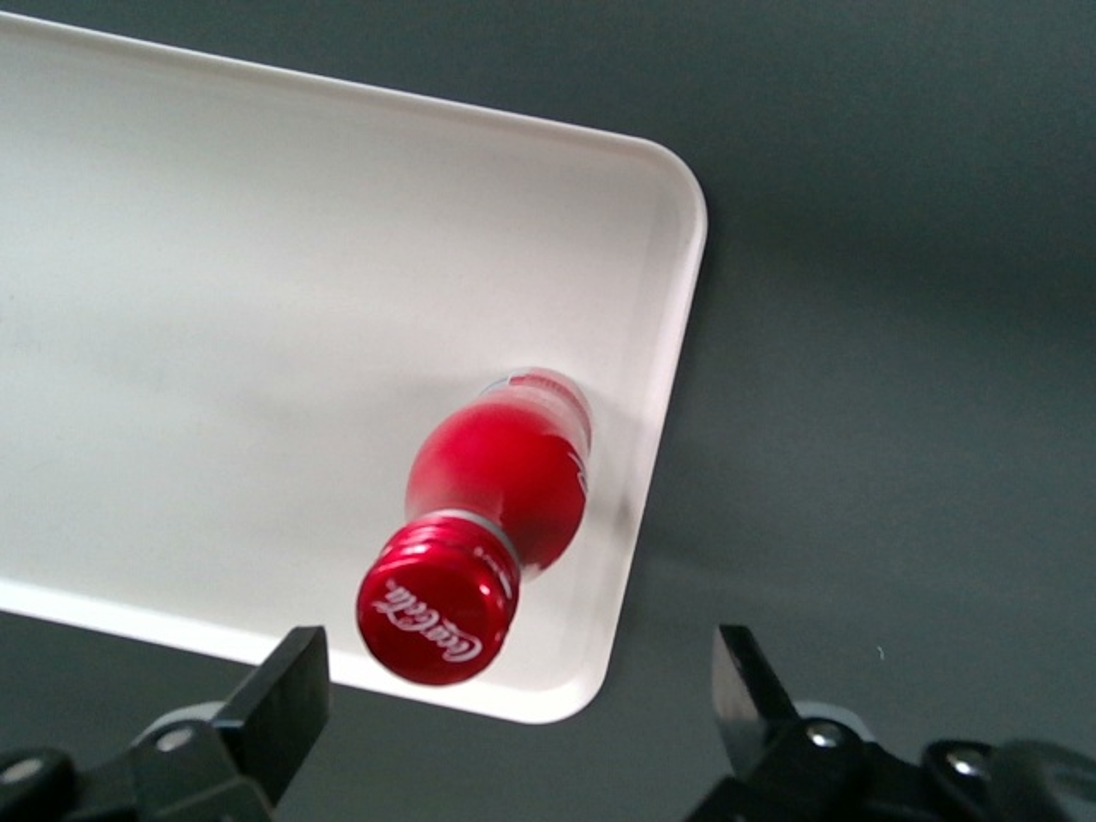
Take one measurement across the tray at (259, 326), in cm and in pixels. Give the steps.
Physical span ≈ 27.5 cm
Edge pixels: (246, 659), (360, 87)
Span in pixels = √((360 - 246)² + (659 - 87)²) = 583 px
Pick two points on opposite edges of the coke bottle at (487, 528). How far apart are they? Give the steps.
Physical span ≈ 4.5 cm
Edge pixels: (406, 487), (553, 561)
Span in pixels = √((553 - 406)² + (561 - 487)²) = 165 px
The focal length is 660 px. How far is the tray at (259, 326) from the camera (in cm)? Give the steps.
Depth = focal length × physical span / span in pixels = 660 × 27.5 / 583 = 31.1 cm
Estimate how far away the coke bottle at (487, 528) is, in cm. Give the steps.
Depth = focal length × physical span / span in pixels = 660 × 4.5 / 165 = 18.0 cm
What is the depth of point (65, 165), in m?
0.29
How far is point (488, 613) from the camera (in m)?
0.13
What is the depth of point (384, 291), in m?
0.30
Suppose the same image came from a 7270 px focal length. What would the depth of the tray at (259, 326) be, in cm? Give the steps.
Depth = focal length × physical span / span in pixels = 7270 × 27.5 / 583 = 342.9 cm
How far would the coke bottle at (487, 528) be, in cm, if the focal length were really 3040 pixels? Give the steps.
Depth = focal length × physical span / span in pixels = 3040 × 4.5 / 165 = 82.9 cm
